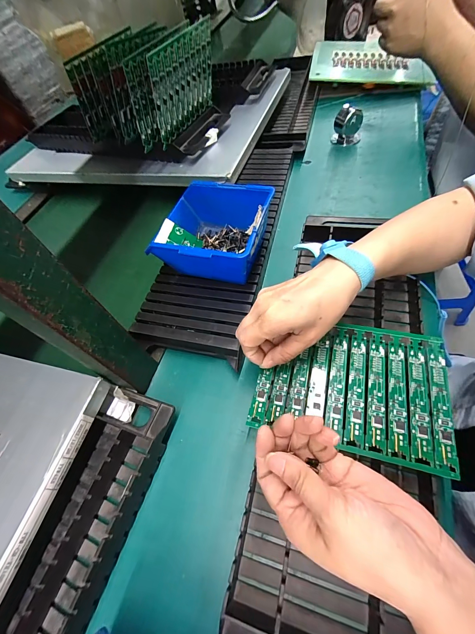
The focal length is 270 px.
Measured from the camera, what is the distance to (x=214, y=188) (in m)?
0.348

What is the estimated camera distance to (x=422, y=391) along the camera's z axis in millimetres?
240

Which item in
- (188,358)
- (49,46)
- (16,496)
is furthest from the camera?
(49,46)

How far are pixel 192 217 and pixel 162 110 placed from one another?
0.171 m

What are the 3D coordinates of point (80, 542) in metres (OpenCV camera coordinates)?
(-0.140, 0.201, 0.245)

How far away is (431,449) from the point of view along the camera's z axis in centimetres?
21.5

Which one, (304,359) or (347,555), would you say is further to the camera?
(304,359)

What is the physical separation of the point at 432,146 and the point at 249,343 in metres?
0.744

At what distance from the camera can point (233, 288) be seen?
1.096ft

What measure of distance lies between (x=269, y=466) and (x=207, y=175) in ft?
1.351

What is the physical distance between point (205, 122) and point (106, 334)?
0.452 meters

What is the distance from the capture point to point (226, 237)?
14.58 inches

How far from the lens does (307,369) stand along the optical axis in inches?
10.41

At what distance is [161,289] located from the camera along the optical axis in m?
0.349

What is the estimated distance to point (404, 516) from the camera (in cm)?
15.9

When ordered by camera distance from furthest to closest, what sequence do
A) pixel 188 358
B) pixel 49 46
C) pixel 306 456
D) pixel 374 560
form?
pixel 49 46 → pixel 188 358 → pixel 306 456 → pixel 374 560

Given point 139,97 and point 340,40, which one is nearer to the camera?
point 139,97

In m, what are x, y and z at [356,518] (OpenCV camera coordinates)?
(0.065, 0.110, 0.149)

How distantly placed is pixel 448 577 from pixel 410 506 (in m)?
0.031

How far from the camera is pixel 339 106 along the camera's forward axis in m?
0.619

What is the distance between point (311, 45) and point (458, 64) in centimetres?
49.1

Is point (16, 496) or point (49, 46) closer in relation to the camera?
point (16, 496)

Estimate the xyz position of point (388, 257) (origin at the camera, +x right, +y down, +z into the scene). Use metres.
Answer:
(0.135, -0.053, 0.245)
